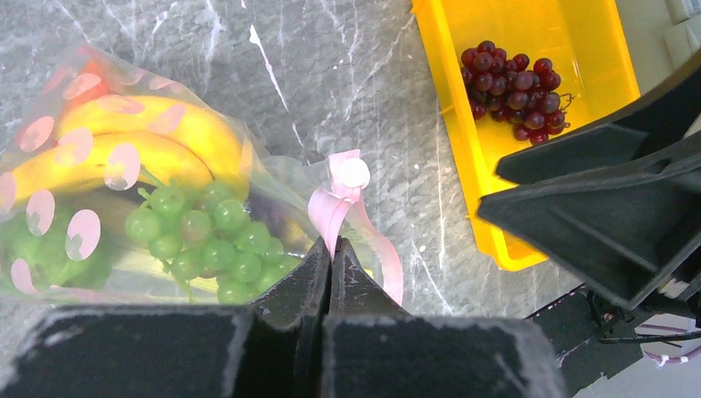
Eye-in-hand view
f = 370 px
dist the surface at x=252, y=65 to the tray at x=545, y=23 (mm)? 389 mm
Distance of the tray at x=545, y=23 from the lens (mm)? 487 mm
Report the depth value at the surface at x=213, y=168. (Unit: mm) 255 mm
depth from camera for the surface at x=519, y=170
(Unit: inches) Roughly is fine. 9 in
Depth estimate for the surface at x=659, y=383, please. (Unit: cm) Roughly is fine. 49 cm
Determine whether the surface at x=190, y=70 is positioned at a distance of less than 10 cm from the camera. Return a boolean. False
